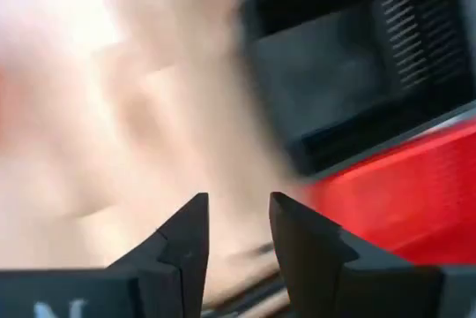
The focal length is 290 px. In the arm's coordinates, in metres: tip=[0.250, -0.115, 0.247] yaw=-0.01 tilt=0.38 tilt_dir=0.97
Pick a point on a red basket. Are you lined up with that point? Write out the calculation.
Red basket: pixel (413, 199)
Where the gripper would land: (181, 166)
Gap right in the image ≈ 0.314 m
Gap up in the image ≈ -0.046 m
Image right, in the arm's axes = (cos(yaw), sin(yaw)) = (cos(-0.01), sin(-0.01)) = (1.000, -0.010)
Image up, in the arm's axes = (-sin(yaw), cos(yaw)) = (0.010, 1.000)
Move = gap right * image right + gap up * image up = 0.314 * (1.000, -0.010) + (-0.046) * (0.010, 1.000) = (0.314, -0.049) m
Target = tip + move = (0.250, -0.115) + (0.314, -0.049) = (0.564, -0.164) m
Length of the move = sqrt(0.314^2 + (-0.049)^2) = 0.318 m
Lined up (within 0.02 m)? 0.318 >= 0.02, so no
